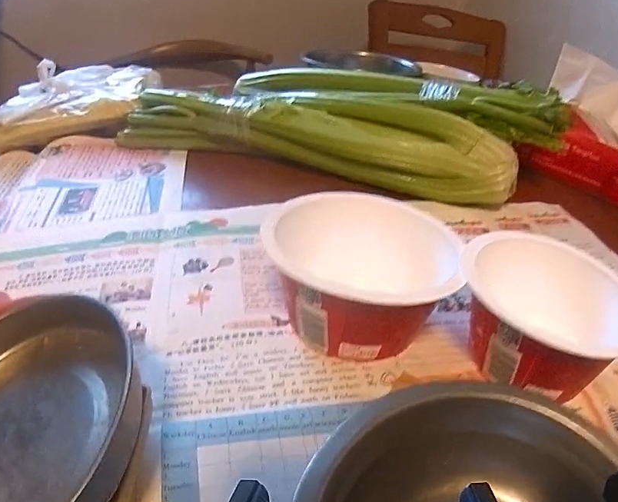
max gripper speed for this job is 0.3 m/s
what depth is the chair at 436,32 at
1218 millimeters, roughly.

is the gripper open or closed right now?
it looks open, with its dark tips spread apart at the bottom edge.

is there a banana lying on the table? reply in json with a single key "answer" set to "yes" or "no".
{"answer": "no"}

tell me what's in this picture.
a table partly covered with printed newspaper holds two red and white paper tubs, some metal dishes, bundles of celery and a plastic bag, with wooden chairs behind it.

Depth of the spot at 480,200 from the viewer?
395 millimeters, roughly.

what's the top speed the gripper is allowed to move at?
it's capped at 0.3 m/s.

